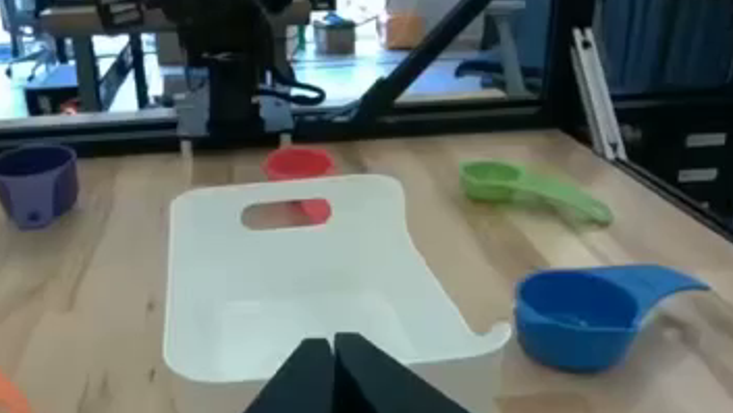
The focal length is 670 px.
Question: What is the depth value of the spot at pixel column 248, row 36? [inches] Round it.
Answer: 27 inches.

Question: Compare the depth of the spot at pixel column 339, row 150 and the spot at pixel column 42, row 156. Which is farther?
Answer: The spot at pixel column 339, row 150.

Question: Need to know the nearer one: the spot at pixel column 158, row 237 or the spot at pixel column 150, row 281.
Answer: The spot at pixel column 150, row 281.

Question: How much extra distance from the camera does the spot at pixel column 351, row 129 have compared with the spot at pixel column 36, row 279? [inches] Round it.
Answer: 15 inches.

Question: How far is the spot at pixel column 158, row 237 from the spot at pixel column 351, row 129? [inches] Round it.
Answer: 13 inches.

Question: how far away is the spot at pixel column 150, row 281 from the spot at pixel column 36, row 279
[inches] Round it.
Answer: 3 inches.

